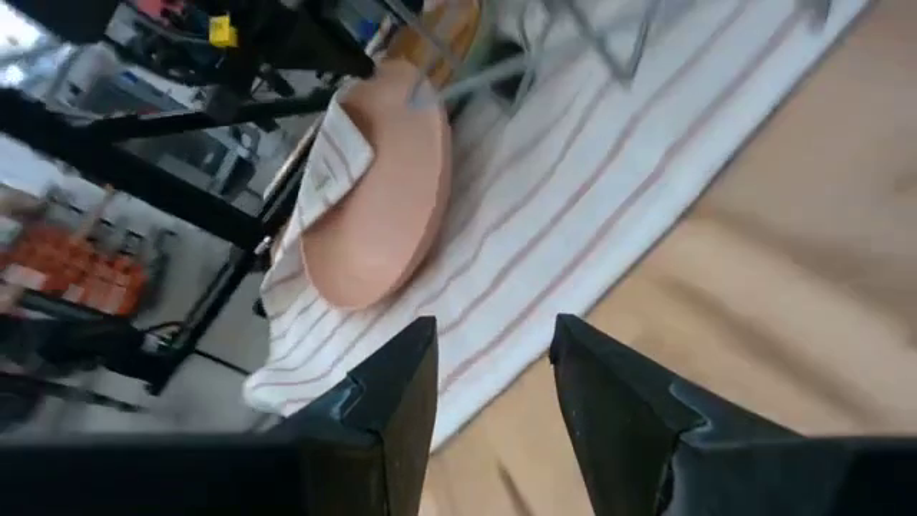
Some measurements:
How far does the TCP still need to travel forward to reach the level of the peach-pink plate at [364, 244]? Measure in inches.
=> 10.5 inches.
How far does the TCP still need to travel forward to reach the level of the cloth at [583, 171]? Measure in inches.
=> 6.8 inches.
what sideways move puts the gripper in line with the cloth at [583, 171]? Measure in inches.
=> Right by 2.4 inches.
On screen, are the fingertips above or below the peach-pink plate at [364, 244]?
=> Below.
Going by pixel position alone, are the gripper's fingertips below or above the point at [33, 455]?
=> Above.
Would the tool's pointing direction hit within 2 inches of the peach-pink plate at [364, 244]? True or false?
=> False.
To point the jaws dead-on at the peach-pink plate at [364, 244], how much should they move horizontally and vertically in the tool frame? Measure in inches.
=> Left by 3.5 inches, down by 2.8 inches.
